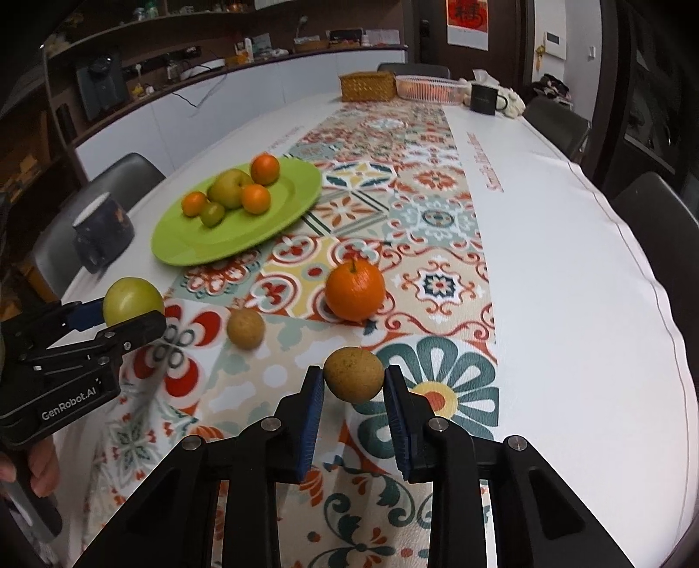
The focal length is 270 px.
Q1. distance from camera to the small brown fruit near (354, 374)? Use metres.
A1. Seen from the camera, the small brown fruit near (354, 374) lies at a depth of 0.112 m.

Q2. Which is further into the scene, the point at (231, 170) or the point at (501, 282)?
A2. Of the two, the point at (231, 170) and the point at (501, 282), the farther is the point at (231, 170).

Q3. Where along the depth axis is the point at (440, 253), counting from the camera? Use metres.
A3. In this image, the depth of the point at (440, 253) is roughly 0.222 m.

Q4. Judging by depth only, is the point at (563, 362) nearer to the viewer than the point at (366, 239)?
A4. yes

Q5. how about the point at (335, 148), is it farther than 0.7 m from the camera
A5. no

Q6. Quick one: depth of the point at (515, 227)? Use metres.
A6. From the look of it, the point at (515, 227) is 0.241 m from the camera.

